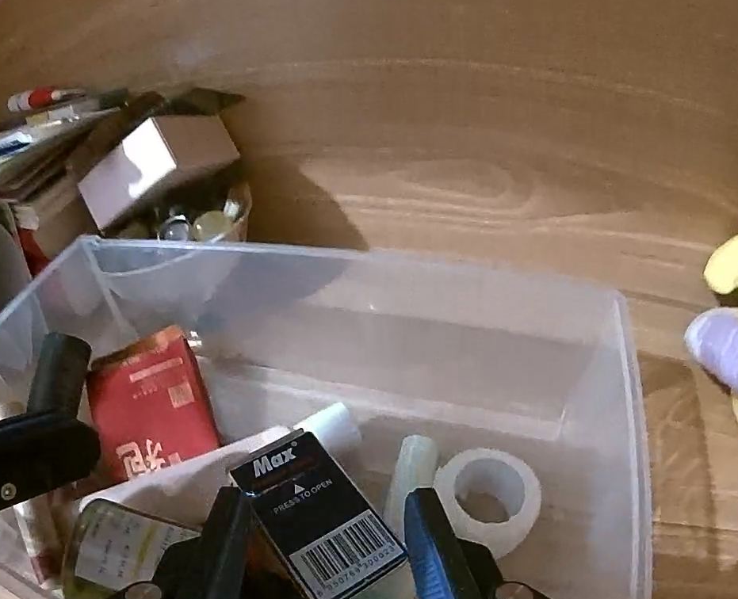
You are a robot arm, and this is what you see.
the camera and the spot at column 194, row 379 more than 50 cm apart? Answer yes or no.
No.
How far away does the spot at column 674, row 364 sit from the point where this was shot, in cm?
23.7 cm.
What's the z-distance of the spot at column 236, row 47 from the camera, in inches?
10.2 in.
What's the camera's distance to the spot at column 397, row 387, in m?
0.228 m.
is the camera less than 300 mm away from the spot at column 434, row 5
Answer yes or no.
Yes.
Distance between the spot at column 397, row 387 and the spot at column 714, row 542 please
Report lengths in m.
0.168 m.
